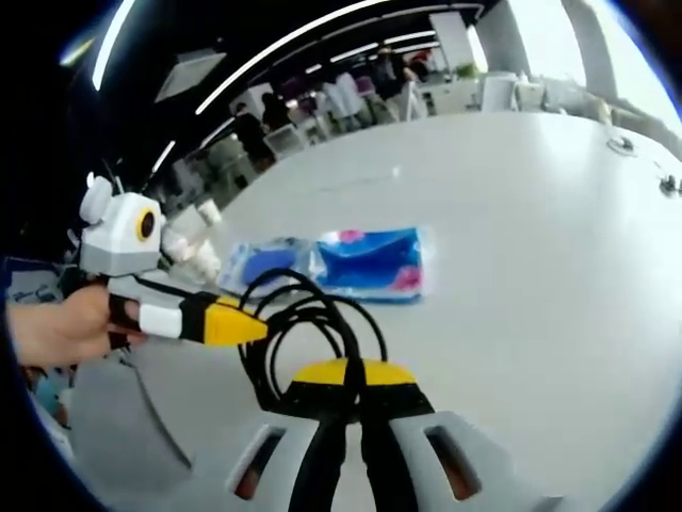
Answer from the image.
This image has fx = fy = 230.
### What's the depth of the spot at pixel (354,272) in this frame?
10.4 inches

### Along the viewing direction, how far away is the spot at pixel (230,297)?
13.4 inches

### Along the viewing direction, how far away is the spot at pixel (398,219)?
12.6 inches

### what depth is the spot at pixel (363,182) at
18.1 inches

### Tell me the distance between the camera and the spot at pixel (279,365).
8.3 inches

